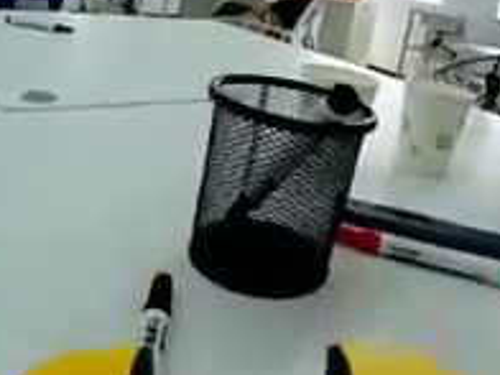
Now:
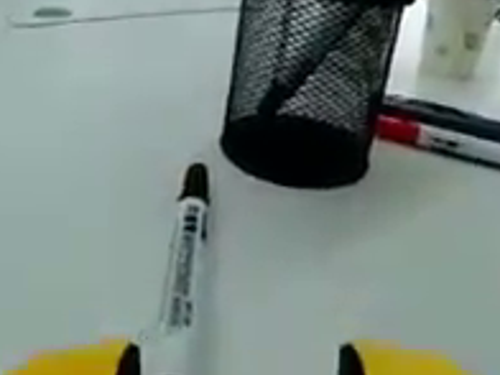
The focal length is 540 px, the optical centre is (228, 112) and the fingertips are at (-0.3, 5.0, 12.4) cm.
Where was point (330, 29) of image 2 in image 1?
[293, 150]
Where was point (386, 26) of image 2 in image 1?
[346, 151]
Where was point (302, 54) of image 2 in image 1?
[265, 172]
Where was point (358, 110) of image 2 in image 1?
[318, 227]
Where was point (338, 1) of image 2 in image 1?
[298, 131]
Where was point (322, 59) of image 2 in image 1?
[285, 177]
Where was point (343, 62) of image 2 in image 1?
[304, 180]
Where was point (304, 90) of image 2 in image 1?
[267, 204]
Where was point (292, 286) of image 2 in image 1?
out of view
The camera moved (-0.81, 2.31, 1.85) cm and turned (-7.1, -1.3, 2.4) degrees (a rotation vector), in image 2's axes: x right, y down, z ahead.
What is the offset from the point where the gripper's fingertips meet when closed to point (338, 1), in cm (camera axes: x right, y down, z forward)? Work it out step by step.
In image 1: (298, 131)
Lens distortion: small
Without the rotation = (298, 131) rotated by (7.1, 1.3, -2.4) degrees = (310, 61)
Shift in y = 61 - 1 = 60 px
Pixels from centre = 61 - 112 = -51 px
Depth = (focal length * move down - pixels from centre * move ahead) / shift = (540 * 2.31 - (-51) * 1.85) / 60 = (1247.4 - (-94.35)) / 60 = 1341.75 / 60 = 22.4 cm
Right of the camera ~ 4.7 cm
Down from the camera ~ -4.7 cm
From the fingertips = (right, down, depth) - fingertips = (4.7, -4.7, 22.4) - (-0.3, 5.0, 12.4) = (5.0, -9.7, 10.0) cm
Between the fingers? no
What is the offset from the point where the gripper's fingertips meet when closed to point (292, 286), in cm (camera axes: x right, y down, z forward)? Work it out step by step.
In image 1: out of view, so can't triangulate
Depth by eye ~ 19.1 cm
Right of the camera ~ 2.4 cm
Down from the camera ~ 6.4 cm
From the fingertips = (right, down, depth) - fingertips = (2.4, 6.4, 19.1) - (-0.3, 5.0, 12.4) = (2.7, 1.4, 6.7) cm
Between the fingers? no
